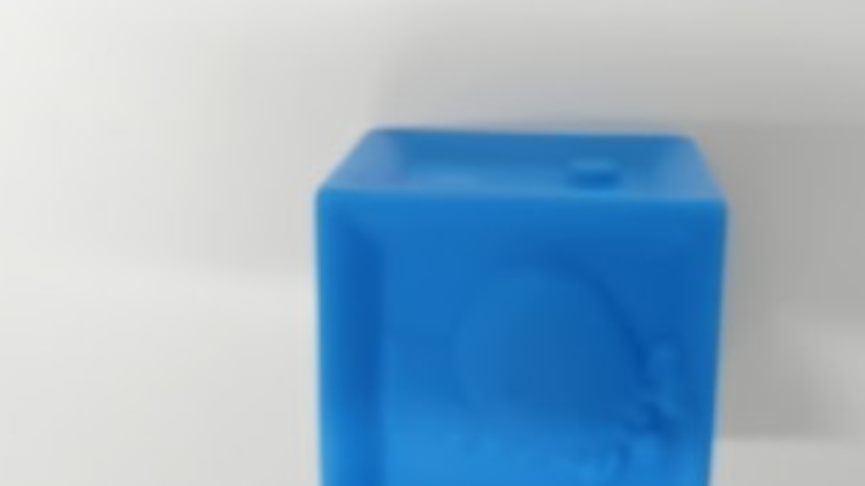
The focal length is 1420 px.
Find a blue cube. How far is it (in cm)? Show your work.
Location: (520, 287)
Endpoints: (320, 344), (716, 353)
Apparent size = sqrt((716 - 320)^2 + (353 - 344)^2) = 396 px
Actual size ≈ 5.3 cm
Depth = focal length * actual size / apparent size = 1420 * 5.3 / 396 = 19.0 cm
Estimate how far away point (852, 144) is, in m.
0.233
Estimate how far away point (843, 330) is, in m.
0.241
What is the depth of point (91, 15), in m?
0.229
